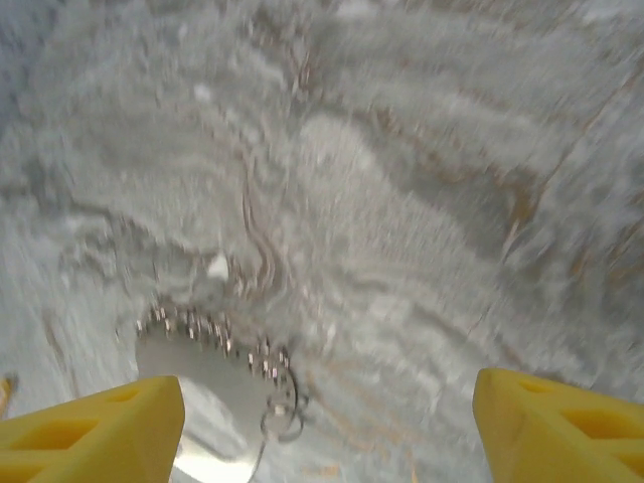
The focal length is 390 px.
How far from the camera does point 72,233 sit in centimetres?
40.0

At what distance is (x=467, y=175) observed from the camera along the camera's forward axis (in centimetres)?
21.4

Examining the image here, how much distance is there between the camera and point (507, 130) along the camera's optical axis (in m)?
0.21

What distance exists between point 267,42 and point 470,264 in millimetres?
262

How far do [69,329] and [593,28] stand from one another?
0.44 metres

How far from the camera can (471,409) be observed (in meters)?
0.18

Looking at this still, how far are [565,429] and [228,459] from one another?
217mm

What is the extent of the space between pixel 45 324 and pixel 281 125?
29.8cm

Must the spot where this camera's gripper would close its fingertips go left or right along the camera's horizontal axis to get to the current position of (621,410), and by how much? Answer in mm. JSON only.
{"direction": "right", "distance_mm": 52}

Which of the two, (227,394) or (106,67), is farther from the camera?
(106,67)

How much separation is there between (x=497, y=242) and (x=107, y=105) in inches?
17.85

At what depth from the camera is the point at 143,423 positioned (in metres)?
0.08

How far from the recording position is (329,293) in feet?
0.77

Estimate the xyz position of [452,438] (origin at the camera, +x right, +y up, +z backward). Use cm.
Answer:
(5.9, -9.0, -17.9)

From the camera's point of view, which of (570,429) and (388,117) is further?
(388,117)

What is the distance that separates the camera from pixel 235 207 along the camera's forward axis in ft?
0.96

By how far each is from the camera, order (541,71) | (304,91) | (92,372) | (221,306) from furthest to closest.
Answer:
1. (92,372)
2. (304,91)
3. (221,306)
4. (541,71)

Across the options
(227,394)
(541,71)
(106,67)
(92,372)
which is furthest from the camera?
(106,67)

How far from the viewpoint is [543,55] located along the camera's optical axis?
21.3cm

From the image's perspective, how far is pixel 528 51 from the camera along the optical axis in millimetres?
218

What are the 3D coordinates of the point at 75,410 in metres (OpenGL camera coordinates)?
(-0.047, -0.032, -0.075)

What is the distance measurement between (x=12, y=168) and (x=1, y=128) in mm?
128

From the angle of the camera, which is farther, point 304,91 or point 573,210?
point 304,91

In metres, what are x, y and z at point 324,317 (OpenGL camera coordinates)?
(0.001, -0.044, -0.230)

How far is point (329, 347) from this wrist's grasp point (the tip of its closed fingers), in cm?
13.1

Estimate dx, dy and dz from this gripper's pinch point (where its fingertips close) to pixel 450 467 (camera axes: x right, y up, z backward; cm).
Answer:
(5.6, -6.6, -8.2)

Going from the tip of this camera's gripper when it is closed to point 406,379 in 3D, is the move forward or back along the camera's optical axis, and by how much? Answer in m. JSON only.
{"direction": "forward", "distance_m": 0.103}
